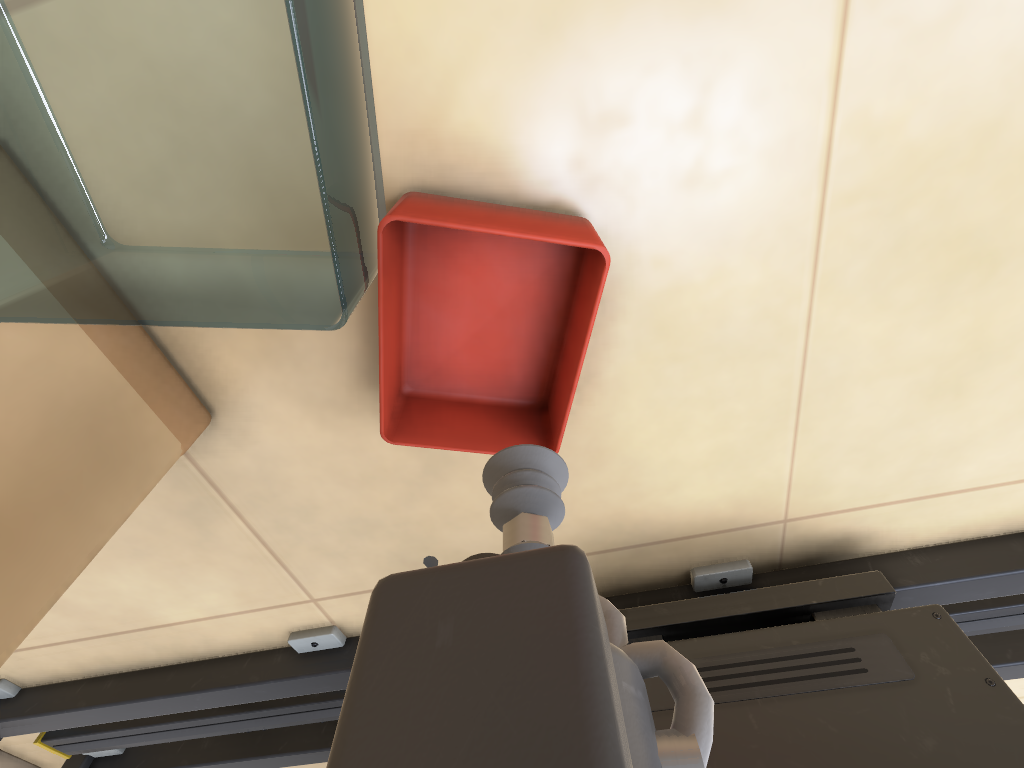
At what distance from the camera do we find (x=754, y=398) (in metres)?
0.363

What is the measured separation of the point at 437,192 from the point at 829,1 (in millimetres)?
221

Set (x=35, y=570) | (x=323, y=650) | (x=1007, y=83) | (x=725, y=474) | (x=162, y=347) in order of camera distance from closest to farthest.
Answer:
1. (x=35, y=570)
2. (x=1007, y=83)
3. (x=162, y=347)
4. (x=725, y=474)
5. (x=323, y=650)

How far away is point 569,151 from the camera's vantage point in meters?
0.264

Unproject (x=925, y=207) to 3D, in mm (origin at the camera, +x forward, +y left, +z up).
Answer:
(284, -256, 109)

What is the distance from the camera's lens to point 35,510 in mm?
233

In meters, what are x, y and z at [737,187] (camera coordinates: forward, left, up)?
(0.276, -0.135, 0.118)

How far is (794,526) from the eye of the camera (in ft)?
1.477

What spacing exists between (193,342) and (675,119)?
34.7 cm

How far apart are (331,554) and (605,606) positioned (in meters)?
0.440

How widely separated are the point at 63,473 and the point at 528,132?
316 mm

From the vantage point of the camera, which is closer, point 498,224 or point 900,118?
point 498,224

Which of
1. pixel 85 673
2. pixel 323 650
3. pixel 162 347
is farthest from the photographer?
pixel 85 673

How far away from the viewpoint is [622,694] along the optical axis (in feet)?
0.237

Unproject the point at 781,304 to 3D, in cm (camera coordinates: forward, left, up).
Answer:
(31.9, -18.7, 5.5)

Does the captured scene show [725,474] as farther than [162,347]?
Yes

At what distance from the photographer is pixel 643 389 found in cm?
35.7

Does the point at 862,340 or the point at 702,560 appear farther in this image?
the point at 702,560

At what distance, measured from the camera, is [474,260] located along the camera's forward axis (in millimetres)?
295

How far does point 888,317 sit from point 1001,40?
15.8cm

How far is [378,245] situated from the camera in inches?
9.14

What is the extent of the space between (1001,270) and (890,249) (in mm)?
83

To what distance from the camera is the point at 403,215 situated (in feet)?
0.738
